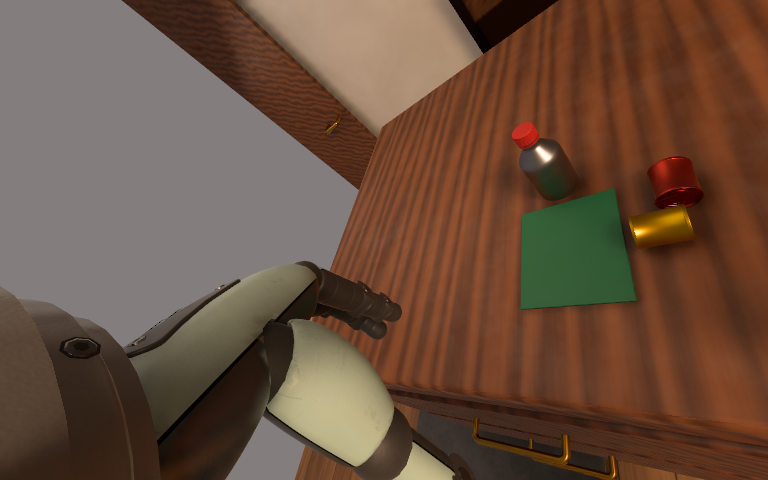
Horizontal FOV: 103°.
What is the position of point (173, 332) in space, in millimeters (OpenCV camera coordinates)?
(-42, 18, 61)

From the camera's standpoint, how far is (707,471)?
0.59 metres

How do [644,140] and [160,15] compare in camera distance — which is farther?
[160,15]

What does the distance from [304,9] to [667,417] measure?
163.7 cm

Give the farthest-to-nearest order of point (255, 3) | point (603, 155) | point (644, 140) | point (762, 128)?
point (255, 3) → point (603, 155) → point (644, 140) → point (762, 128)

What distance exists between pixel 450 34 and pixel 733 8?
3.107ft

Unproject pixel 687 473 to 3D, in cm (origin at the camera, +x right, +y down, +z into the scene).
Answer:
(70.6, 54.3, 71.4)

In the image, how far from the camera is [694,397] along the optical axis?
296 mm

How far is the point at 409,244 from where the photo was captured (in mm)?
754

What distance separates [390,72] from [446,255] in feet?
3.75

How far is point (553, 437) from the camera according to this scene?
76.9cm

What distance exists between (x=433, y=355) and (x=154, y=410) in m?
0.53

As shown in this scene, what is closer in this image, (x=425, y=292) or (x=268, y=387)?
(x=268, y=387)

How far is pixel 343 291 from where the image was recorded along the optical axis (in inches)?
5.25

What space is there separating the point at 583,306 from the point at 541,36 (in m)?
0.77

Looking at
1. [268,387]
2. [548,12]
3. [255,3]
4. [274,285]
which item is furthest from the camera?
[255,3]

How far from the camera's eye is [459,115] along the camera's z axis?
91.0cm

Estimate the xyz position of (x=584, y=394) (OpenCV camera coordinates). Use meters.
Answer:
(0.233, 0.180, 0.357)

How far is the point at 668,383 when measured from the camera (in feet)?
1.03

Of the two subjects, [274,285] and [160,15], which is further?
[160,15]

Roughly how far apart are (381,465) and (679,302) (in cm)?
42.0

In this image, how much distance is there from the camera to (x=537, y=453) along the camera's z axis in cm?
62.7

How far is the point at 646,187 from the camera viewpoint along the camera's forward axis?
0.43 meters
